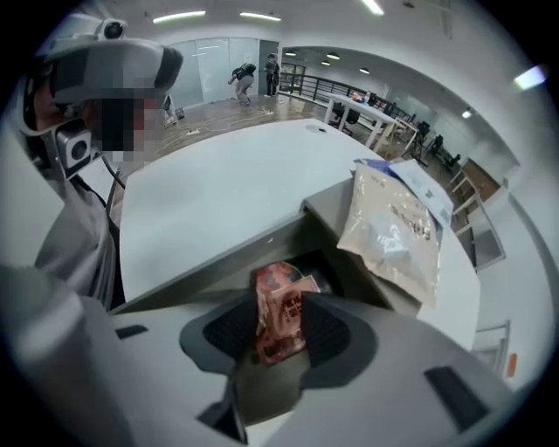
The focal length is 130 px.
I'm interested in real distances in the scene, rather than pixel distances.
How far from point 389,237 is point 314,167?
195mm

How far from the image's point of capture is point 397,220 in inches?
2.80

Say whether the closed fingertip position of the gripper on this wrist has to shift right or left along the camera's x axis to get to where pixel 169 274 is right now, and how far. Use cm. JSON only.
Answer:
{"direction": "left", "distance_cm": 11.2}

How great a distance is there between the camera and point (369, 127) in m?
2.774

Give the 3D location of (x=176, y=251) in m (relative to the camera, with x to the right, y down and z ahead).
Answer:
(-0.119, 0.029, 0.128)

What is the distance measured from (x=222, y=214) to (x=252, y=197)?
0.047 metres

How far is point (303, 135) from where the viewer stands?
0.973 feet

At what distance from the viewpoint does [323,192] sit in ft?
0.303

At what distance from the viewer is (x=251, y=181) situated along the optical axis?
0.194 metres

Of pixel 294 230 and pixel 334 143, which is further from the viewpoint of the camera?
pixel 334 143

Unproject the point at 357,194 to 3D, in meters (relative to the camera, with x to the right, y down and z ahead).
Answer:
(0.055, -0.023, 0.085)

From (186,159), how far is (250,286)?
10.50 inches

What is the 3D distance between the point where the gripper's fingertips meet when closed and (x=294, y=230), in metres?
0.053

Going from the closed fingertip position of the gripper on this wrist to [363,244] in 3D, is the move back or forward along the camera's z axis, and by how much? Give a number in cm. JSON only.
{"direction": "back", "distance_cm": 3.3}

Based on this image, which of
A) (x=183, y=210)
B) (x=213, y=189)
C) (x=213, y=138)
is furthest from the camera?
(x=213, y=138)

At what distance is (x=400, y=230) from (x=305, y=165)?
7.80 inches

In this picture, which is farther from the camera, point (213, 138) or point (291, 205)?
point (213, 138)

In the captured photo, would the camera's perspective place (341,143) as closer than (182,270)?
No

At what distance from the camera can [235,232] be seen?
0.486 feet

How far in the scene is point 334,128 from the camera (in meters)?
0.355

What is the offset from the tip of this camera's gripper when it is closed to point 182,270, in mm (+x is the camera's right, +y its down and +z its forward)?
(-98, -7, 11)

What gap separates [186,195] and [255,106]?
13.903ft

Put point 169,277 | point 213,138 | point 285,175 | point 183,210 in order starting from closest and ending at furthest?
point 169,277, point 183,210, point 285,175, point 213,138

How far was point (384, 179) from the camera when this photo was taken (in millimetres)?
90

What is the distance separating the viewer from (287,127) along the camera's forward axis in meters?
0.315

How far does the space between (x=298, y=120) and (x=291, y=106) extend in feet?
13.212

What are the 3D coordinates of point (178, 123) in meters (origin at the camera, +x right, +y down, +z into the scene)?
(-2.377, -2.416, 2.145)
